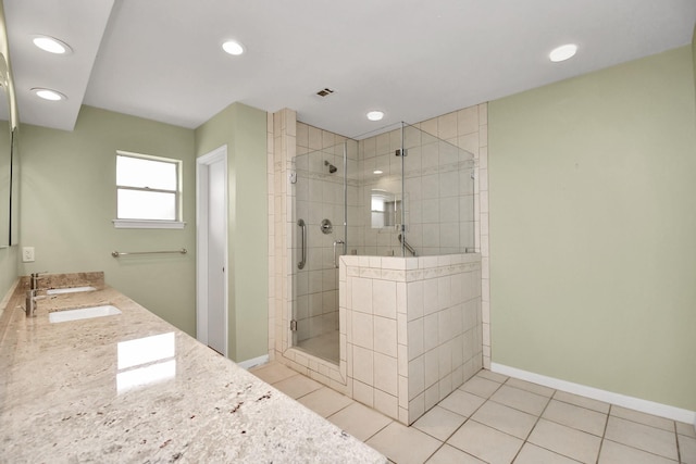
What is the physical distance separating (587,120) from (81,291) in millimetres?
4005

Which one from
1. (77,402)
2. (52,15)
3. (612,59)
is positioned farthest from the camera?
(612,59)

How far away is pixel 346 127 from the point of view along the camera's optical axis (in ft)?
11.0

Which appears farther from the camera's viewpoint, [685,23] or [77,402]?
[685,23]

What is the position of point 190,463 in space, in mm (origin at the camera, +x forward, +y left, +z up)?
(518, 265, -391)

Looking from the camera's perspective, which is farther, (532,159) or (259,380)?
(532,159)

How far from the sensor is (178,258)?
3189 millimetres

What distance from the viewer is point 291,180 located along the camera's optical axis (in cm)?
284

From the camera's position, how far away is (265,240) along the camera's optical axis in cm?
290

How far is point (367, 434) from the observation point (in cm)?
184

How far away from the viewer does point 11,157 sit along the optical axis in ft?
5.52

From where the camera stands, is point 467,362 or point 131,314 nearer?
point 131,314

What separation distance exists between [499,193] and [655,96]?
3.61 ft

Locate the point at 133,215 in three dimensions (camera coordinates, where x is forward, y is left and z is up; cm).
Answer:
(300, 210, 16)

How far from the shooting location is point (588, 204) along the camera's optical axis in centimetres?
223

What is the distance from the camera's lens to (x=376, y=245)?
2.20m

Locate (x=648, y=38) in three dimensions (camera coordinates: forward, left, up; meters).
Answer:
(1.85, -1.82, 1.17)

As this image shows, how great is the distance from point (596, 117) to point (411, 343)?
2086 mm

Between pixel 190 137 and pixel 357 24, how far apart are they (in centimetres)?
238

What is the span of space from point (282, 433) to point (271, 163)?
264cm

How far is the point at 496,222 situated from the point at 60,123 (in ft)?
12.1

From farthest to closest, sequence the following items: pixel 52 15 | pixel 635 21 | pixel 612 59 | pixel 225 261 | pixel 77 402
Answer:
pixel 225 261 > pixel 612 59 > pixel 635 21 > pixel 52 15 > pixel 77 402

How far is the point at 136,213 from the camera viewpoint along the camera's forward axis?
302 centimetres
